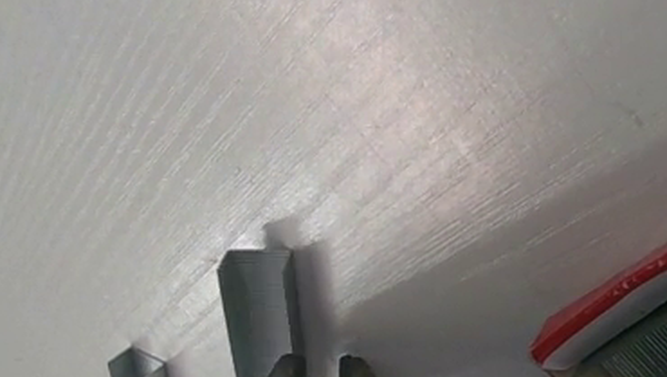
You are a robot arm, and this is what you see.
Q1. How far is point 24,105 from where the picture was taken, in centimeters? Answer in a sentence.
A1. In camera coordinates, point 24,105 has a depth of 17.9 centimeters.

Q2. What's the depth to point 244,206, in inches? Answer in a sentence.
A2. From the lens, point 244,206 is about 5.9 inches away.

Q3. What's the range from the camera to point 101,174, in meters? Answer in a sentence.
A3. From the lens, point 101,174 is about 0.171 meters away.

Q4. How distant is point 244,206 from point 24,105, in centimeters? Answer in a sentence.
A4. The direct distance between point 24,105 and point 244,206 works out to 6.5 centimeters.

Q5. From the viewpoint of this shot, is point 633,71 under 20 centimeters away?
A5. yes

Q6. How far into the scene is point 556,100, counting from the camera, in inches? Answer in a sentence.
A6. Measured from the camera, point 556,100 is 4.1 inches away.

